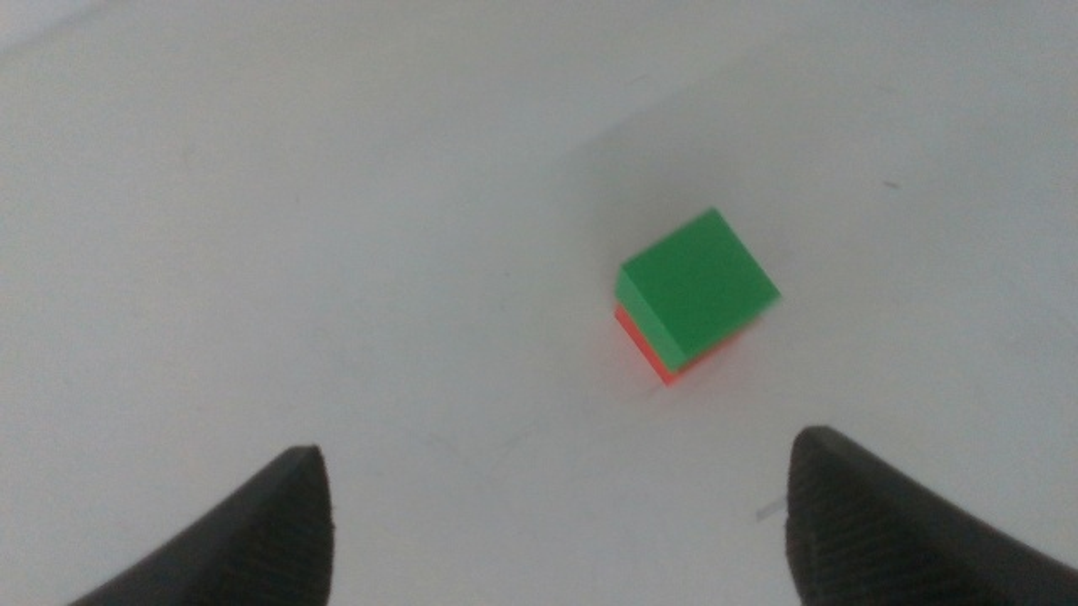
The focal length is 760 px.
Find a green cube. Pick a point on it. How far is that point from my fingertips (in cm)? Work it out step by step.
Where the fingertips would meet: at (571, 489), depth ≈ 11.9 cm
Green cube: at (698, 288), depth ≈ 30.1 cm
Forward = object depth - fingertip depth = 30.1 - 11.9 = 18.2 cm
Right of the fingertips ≈ 5.6 cm
Down from the fingertips ≈ -3.6 cm
Distance = √(forward² + right² + down²) = √(18.2² + 5.6² + (-3.6)²) = 19.4 cm
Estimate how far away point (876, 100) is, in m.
0.44
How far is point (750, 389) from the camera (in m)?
0.40
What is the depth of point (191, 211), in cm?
45.9
